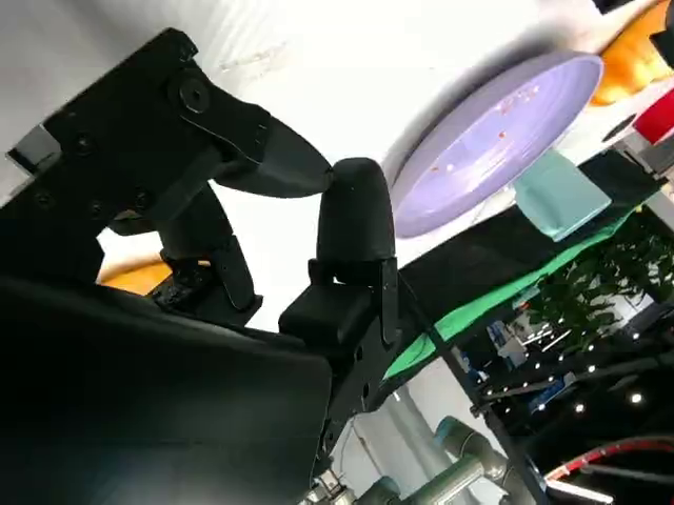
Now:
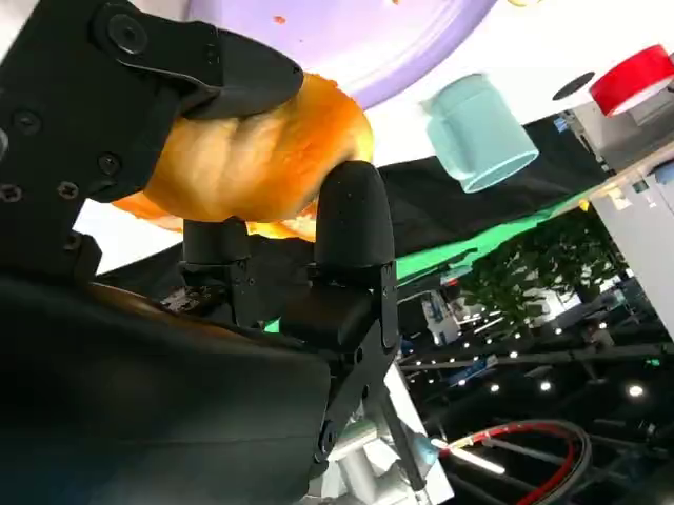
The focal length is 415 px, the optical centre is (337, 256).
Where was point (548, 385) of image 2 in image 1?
[638, 397]
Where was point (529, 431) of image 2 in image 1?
[629, 452]
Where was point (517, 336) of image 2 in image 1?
[591, 348]
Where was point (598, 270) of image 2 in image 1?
[666, 266]
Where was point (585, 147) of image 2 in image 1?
[631, 161]
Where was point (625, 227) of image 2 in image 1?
out of view
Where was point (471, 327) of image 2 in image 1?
[537, 346]
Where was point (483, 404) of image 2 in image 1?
[571, 428]
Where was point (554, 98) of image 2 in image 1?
[603, 140]
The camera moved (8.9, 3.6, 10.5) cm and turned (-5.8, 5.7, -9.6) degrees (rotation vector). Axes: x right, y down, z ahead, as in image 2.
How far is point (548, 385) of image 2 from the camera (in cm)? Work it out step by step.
Same point in image 1: (638, 397)
Lens distortion: small
With the camera's turn undone = (638, 397) rotated by (5.8, -5.7, 9.6) degrees = (550, 385)
Parallax in x = 550 - 548 = 2 px, too small to triangulate
Depth by eye ≈ 444.3 cm
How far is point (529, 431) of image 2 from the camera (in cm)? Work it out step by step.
Same point in image 1: (629, 452)
Lens distortion: small
With the camera's turn undone = (629, 452) rotated by (5.8, -5.7, 9.6) degrees = (531, 431)
Parallax in x = 531 - 529 = 2 px, too small to triangulate
Depth by eye ≈ 430.4 cm
